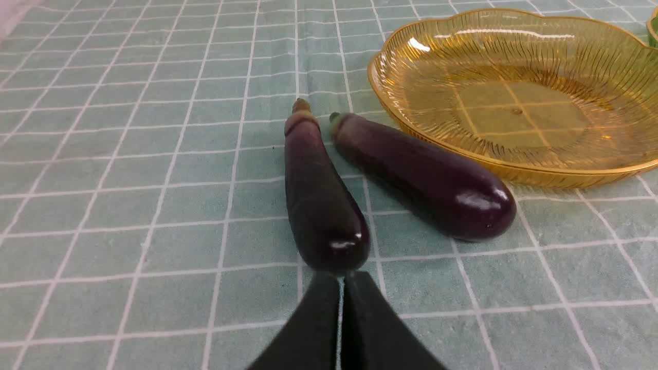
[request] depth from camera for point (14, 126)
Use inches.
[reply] Its depth is about 15.2 in.
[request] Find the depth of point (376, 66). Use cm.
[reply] Its depth is about 37.7 cm.
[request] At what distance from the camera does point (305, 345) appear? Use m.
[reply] Its depth is about 0.081 m.
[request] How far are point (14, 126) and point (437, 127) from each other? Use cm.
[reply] Straight line: 34.7 cm.
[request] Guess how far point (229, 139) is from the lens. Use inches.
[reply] The camera is 14.4 in from point (229, 139).
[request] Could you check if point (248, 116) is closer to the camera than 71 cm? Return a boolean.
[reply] True
